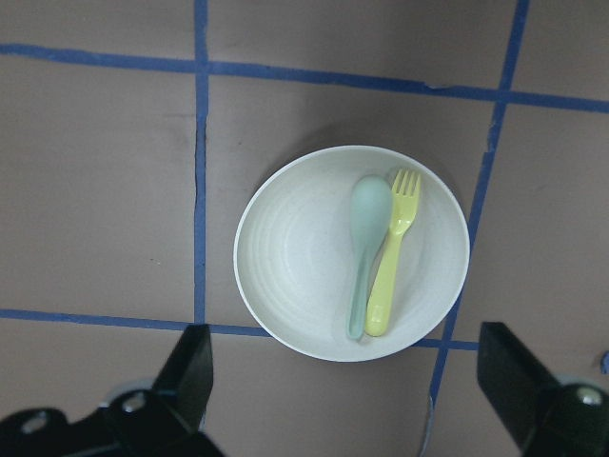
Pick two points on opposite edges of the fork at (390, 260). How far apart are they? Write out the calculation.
Real size ≈ 15.6 cm
Edges: (375, 335), (410, 170)
Apparent size = √((410 - 375)² + (335 - 170)²) = 169 px
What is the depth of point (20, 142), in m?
0.359
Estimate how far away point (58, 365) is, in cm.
43.6
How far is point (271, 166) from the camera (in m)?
0.374
